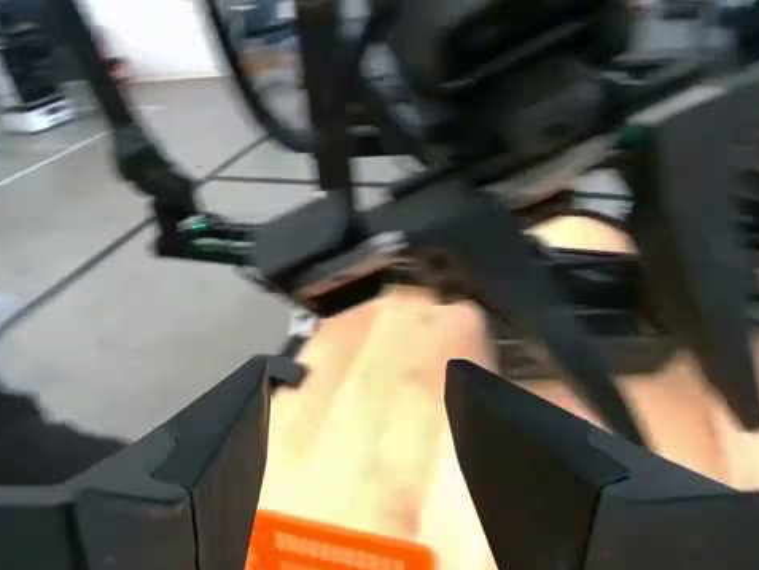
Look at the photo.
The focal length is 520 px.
What left/right and up/down correction puts the orange basket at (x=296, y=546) dead ahead of the jaws in centimetres? Leave out the unit. Positive means right and up. [-2.3, -19.1]
In the direction the fingers point, how far is the orange basket ahead of the jaws in centimetres? Leave out the unit. 13.4
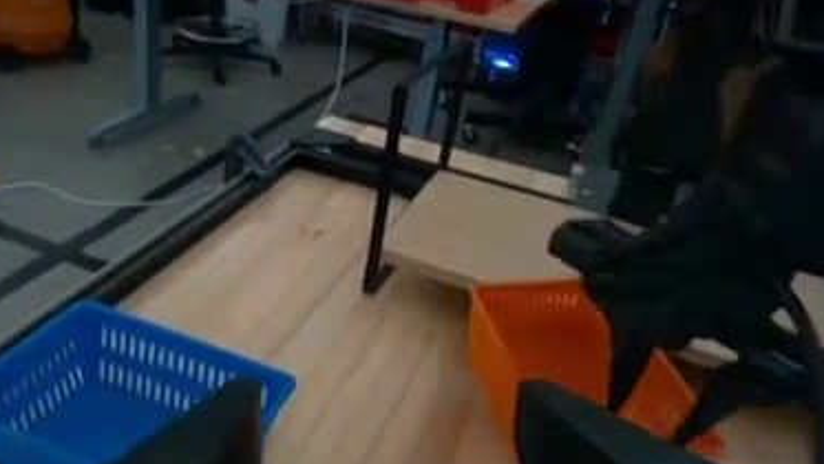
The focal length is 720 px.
In the direction the fingers point, how far is the orange basket at (x=540, y=332) ahead of the jaws in centimetres? Leave out the unit. 39.3
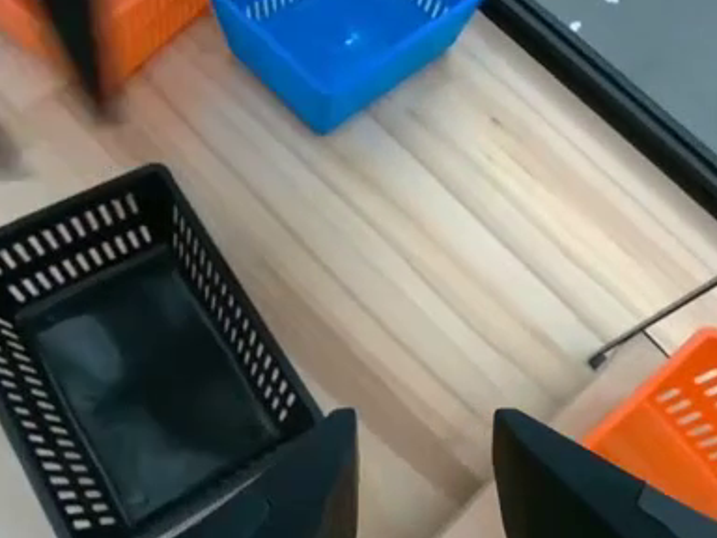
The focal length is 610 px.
In the direction the fingers point, how far is the blue basket at (x=333, y=42) ahead of the jaws in centimetres? Leave out the unit. 35.6
